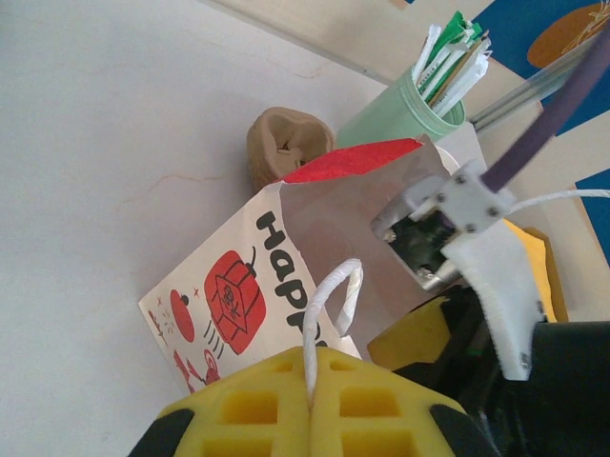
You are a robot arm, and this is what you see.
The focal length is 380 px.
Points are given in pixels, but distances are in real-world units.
Between the spot at pixel (140, 177) and the spot at pixel (449, 251), what's the distance? Roughly is fine. 346 millimeters
Estimate the camera's range to the spot at pixel (449, 251). Roughly is fine. 129 millimeters
Depth to the spot at pixel (252, 392), please. Roughly is fine. 72 millimeters
Compute the norm of the vector from the spot at pixel (454, 76) to the spot at pixel (138, 241). Roughly is fine. 448 millimeters
Give the depth of the spot at pixel (231, 99) relative to the camera. Roughly is fine. 498 millimeters
